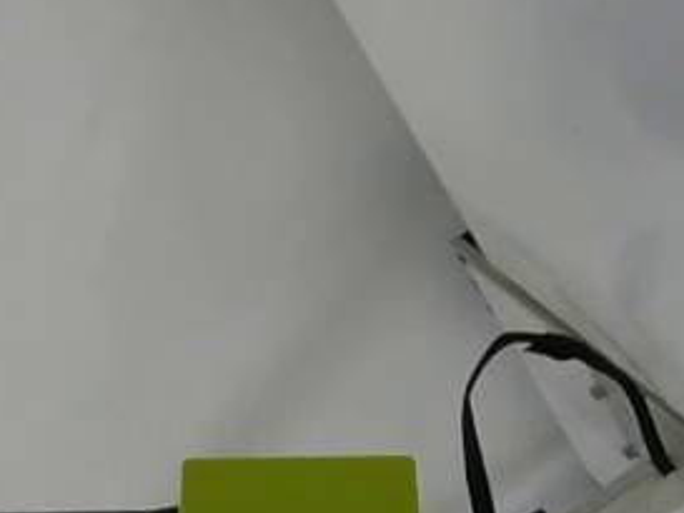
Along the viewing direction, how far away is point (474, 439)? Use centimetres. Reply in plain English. 62 centimetres from the camera.
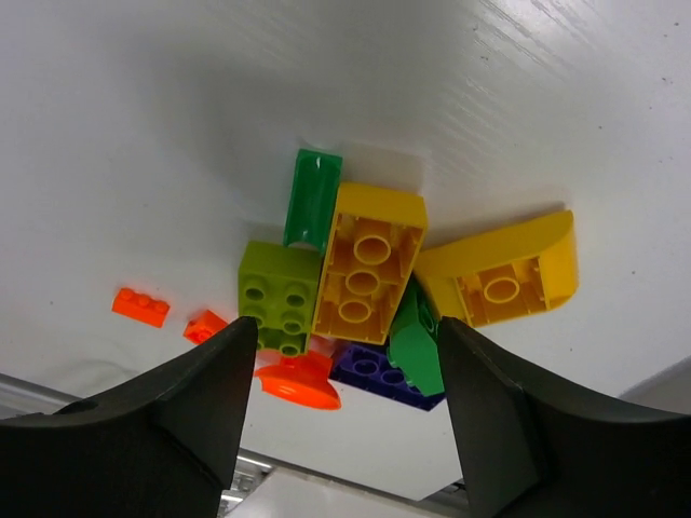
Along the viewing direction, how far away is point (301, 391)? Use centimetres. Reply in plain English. 20 centimetres from the camera.
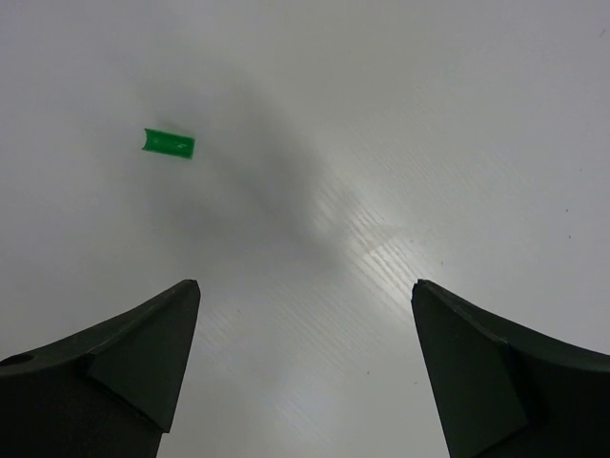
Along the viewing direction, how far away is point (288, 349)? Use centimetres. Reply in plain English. 30 centimetres from the camera.
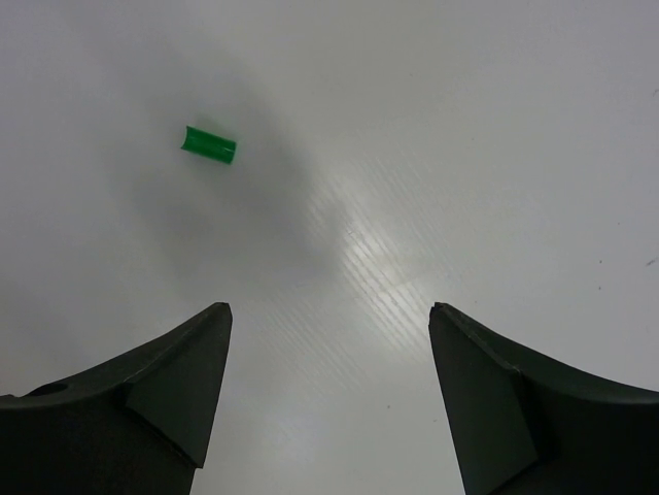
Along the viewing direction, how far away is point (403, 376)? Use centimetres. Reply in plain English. 32 centimetres from the camera.
